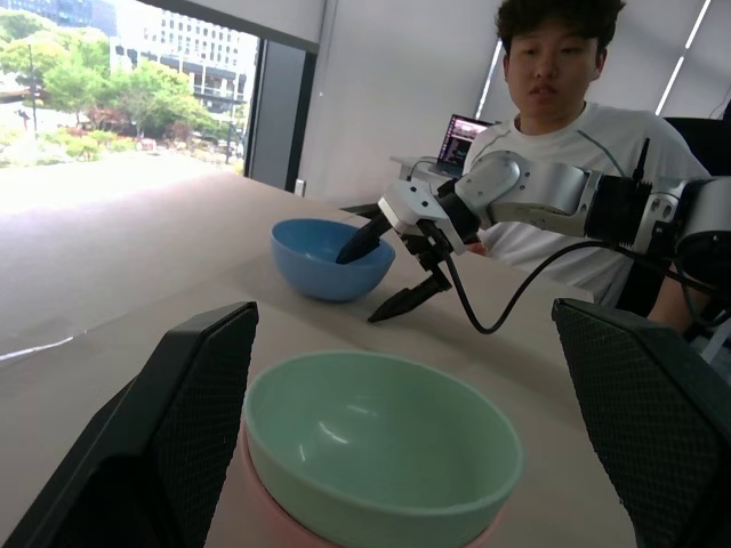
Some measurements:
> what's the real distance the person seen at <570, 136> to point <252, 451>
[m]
Around 0.828 m.
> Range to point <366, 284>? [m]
Somewhere near 0.437 m.
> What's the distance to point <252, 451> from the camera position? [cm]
Close to 19.6 cm.
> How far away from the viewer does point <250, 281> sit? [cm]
44.6 cm from the camera.
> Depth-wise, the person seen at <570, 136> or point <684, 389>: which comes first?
Point <684, 389> is nearer the lens.
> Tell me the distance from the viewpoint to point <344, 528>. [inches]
Roughly 6.7 in from the viewpoint.
